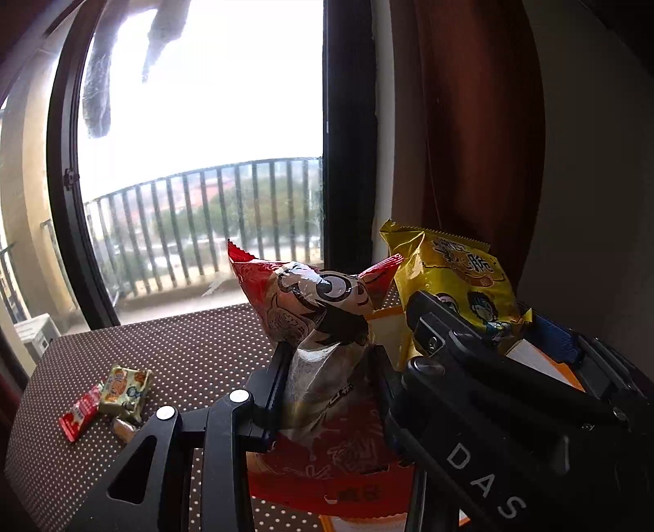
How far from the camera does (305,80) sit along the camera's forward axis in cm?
47.7

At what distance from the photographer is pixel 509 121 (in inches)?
13.88

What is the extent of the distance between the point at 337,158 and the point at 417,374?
0.610 metres

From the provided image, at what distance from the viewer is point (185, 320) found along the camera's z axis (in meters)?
0.446

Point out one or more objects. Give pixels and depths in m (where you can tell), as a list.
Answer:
- red stick packet [79, 413]
- yellow snack bag [454, 282]: 0.140 m
- brown dotted tablecloth [183, 348]: 0.378 m
- balcony railing [204, 221]: 0.563 m
- dark red curtain [470, 143]: 0.423 m

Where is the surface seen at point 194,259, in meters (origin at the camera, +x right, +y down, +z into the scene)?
(-0.359, -0.061, 0.593)

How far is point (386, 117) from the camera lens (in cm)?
49.2

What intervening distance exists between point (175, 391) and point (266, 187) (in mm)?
501

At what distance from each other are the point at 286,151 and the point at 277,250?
0.882 ft

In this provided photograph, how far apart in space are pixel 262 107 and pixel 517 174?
0.611 m

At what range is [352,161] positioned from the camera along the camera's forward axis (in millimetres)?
581

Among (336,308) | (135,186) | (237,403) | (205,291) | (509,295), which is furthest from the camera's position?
(205,291)

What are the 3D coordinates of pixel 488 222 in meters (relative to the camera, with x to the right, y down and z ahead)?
(0.365, -0.141, 0.493)

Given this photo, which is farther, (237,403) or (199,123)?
(199,123)

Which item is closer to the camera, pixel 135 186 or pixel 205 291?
pixel 135 186

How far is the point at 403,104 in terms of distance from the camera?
0.449 m

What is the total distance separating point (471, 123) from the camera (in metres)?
0.395

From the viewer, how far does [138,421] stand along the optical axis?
23.2cm
